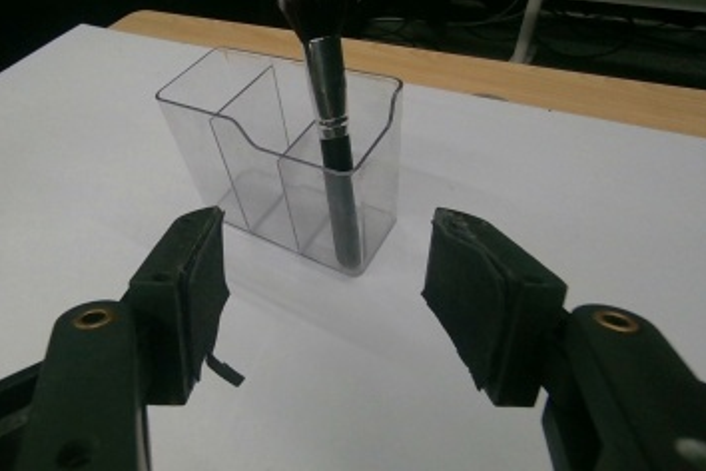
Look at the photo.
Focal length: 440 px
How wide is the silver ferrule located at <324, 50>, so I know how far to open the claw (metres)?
0.016 metres
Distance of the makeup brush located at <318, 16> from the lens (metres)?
0.207 metres
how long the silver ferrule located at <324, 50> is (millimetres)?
48 millimetres
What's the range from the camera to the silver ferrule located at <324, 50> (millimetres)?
215 millimetres
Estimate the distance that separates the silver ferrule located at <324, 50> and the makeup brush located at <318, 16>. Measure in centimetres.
1.6 centimetres
